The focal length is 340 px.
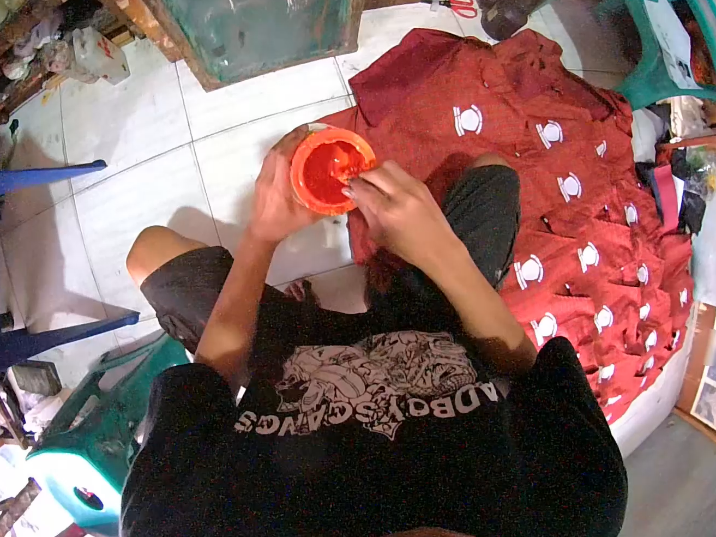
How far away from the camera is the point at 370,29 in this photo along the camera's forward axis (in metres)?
0.710

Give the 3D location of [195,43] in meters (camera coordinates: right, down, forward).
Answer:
(-0.296, -0.436, 0.482)

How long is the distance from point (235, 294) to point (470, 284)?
30.0 cm

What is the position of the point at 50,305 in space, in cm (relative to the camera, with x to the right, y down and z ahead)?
(-89.1, 12.8, 67.1)

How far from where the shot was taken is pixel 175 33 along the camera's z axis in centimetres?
42.8

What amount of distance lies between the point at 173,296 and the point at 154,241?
0.301 feet

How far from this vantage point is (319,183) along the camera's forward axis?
440mm

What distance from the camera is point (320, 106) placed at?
0.723m

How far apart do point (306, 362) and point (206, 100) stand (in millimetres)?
664

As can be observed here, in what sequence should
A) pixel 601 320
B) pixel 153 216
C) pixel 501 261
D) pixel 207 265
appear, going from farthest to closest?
pixel 601 320 → pixel 153 216 → pixel 501 261 → pixel 207 265

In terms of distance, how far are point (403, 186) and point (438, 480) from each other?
15.72 inches

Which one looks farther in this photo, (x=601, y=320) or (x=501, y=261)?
(x=601, y=320)

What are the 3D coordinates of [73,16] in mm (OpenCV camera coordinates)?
(-645, -610, 398)

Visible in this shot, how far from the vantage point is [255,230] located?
43.2 centimetres

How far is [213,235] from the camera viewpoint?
0.742 m

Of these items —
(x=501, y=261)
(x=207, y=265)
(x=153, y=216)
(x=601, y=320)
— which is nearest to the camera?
(x=207, y=265)

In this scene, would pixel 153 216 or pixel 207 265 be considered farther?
pixel 153 216

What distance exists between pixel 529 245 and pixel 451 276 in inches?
19.13

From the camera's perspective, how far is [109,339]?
0.720 m

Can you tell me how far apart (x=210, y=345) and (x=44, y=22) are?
0.903 m

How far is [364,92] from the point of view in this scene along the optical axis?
72.6cm

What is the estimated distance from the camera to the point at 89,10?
415 mm
